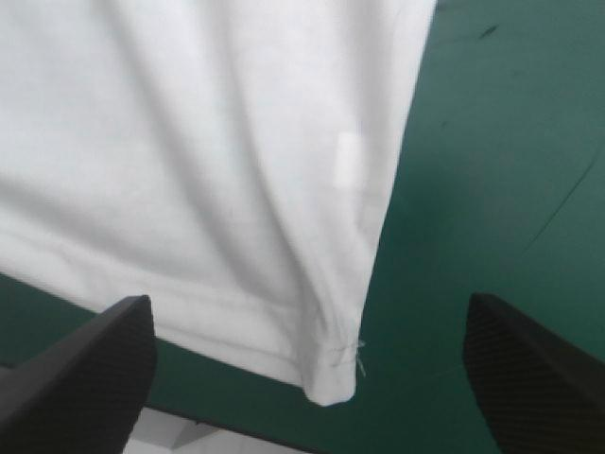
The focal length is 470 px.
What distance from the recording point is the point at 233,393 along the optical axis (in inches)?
8.35

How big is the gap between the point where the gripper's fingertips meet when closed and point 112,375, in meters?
0.05

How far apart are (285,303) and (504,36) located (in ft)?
0.43

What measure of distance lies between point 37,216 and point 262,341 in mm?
107

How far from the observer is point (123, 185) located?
18.8 centimetres

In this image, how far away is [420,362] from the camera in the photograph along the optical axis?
0.20m

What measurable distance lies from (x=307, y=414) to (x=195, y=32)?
0.17 m

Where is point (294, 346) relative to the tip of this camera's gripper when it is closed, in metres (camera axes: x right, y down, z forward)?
(-0.004, 0.029, 0.081)

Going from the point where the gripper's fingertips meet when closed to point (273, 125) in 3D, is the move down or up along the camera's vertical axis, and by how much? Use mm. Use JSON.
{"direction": "up", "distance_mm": 62}

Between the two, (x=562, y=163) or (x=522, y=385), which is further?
(x=562, y=163)

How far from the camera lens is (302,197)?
0.18 meters

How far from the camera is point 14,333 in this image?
21.3cm

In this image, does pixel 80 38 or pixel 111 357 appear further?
pixel 80 38

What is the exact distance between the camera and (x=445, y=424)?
0.21 m

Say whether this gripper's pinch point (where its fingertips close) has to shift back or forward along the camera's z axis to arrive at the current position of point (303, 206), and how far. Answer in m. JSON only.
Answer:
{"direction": "forward", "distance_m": 0.061}

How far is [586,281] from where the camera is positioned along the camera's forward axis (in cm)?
18.6

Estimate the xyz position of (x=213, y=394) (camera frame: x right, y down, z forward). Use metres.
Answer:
(-0.040, 0.086, 0.213)

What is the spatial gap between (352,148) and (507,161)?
2.29 inches

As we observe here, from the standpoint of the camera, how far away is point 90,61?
175 millimetres

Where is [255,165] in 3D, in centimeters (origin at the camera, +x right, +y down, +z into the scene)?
(-1.8, -1.5, 18.1)

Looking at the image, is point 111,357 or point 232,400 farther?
point 232,400

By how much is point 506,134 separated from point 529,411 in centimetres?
10.9

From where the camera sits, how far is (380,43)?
0.16m

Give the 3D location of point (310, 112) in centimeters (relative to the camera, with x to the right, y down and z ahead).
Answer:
(0.3, -3.4, 17.3)

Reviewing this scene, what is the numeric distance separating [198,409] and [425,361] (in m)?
0.10
